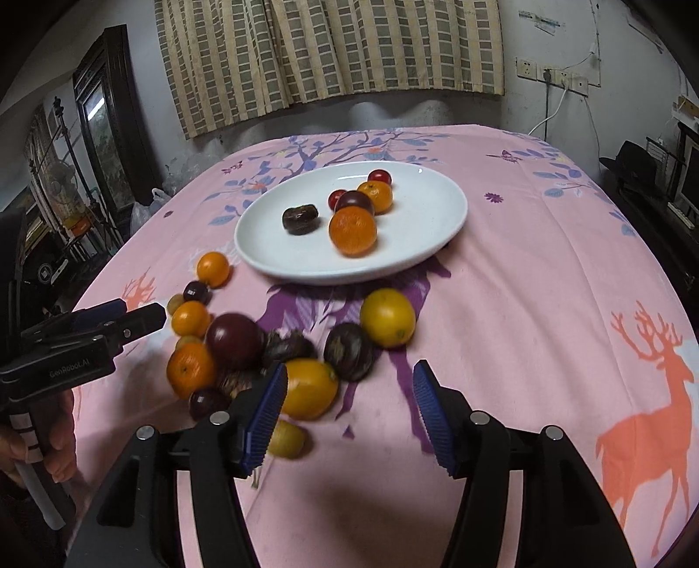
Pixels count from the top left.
Prompt: In three-dimensional space, how far apart are the spot at 264,248 and the spot at 436,337, in centimeters?
Response: About 20.1 cm

Prompt: Is it the spot at 245,243 or the spot at 517,140 that's farther from the camera?
Response: The spot at 517,140

Prompt: How much distance lies between the spot at 273,165 and the spot at 245,243, point to point, in centimeters?
Response: About 33.8 cm

Prompt: how far apart the spot at 517,140 and the spot at 528,381
Answer in centimeters.
Response: About 58.6 cm

Prompt: Which is more close to camera, the spot at 528,381 or the spot at 273,165?
Response: The spot at 528,381

Prompt: Give me the range from the camera to the spot at 436,337. Answer in centimeters.
Response: About 18.3 cm

Prompt: The spot at 264,248 is how far from the camera, in centimeters?
Response: About 28.1 cm

Prompt: At what distance from the camera does the spot at 221,347 appear, in centimeters?
Response: About 15.4 cm

